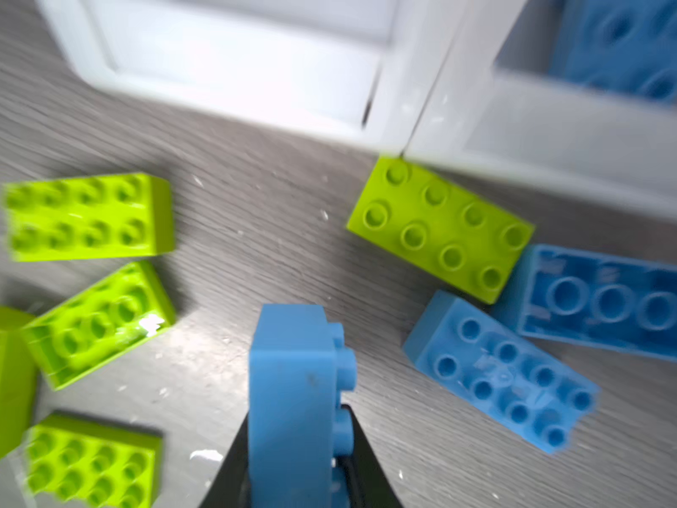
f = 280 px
Give me the range from the camera to the surface at (582, 424).
146 mm.
Can you measure the surface at (202, 231) to the surface at (118, 131)?
59 mm.
depth of the surface at (269, 185)
128 mm.
camera to the surface at (202, 231) distance pls
127 mm.
Would you say the surface at (105, 125) sits under 49 mm away from the camera?
No.
